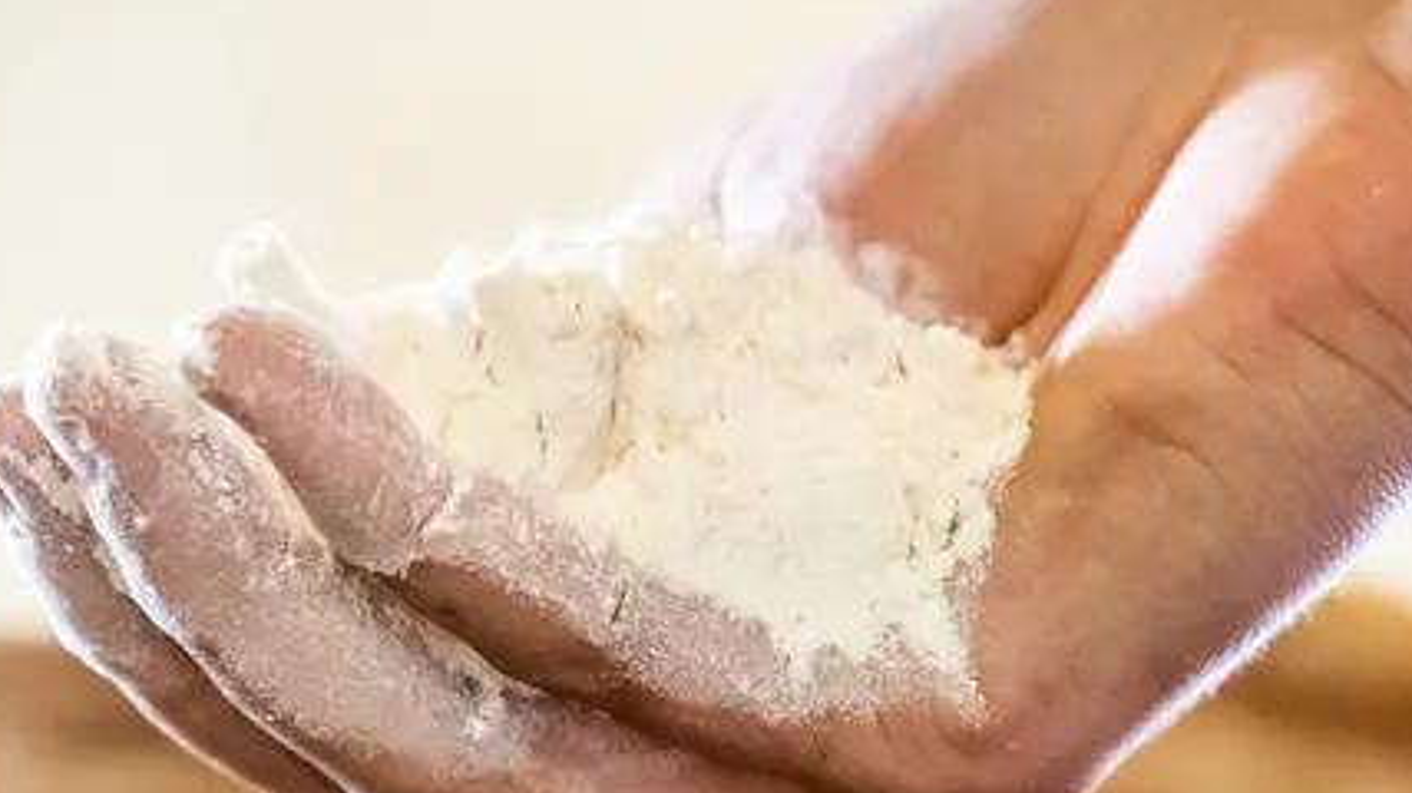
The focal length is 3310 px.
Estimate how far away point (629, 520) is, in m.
0.333
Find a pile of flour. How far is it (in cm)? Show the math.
Position in the image: (712, 431)
Edges: (236, 239), (990, 543)
Size in the image = sqrt((990 - 236)^2 + (543 - 239)^2) = 813 px
Physical size ≈ 8.3 cm
Depth = focal length * physical size / size in the image = 3310 * 8.3 / 813 = 33.8 cm
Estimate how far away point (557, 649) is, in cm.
32.7
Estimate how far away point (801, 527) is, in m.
0.336
